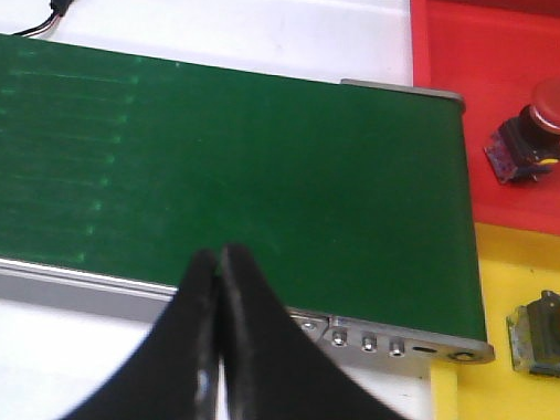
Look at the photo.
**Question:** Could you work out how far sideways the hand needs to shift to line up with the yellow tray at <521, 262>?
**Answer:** Roughly 19.3 cm to the right for the yellow tray at <521, 262>.

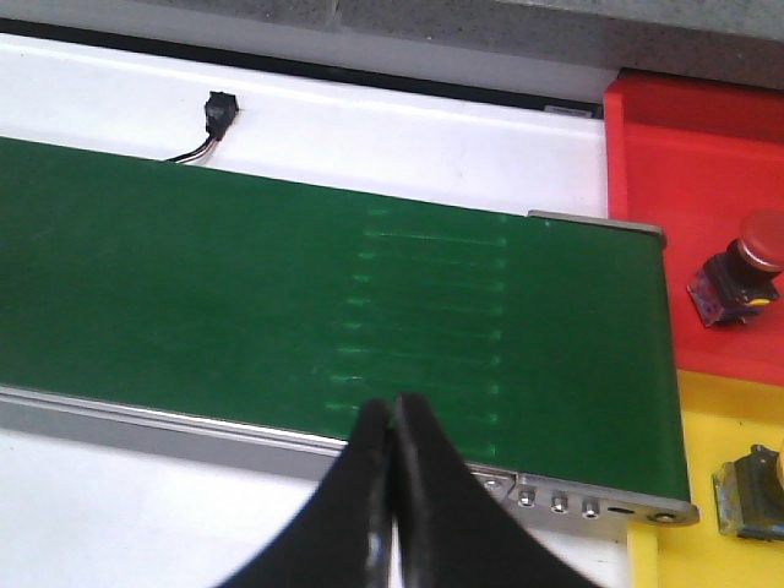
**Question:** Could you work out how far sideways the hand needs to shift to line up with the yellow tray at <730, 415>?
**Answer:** Roughly 19.5 cm to the right for the yellow tray at <730, 415>.

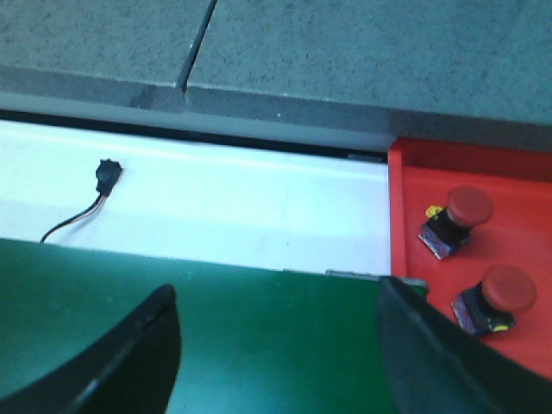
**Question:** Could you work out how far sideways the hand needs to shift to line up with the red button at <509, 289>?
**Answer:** Roughly 16.9 cm to the right for the red button at <509, 289>.

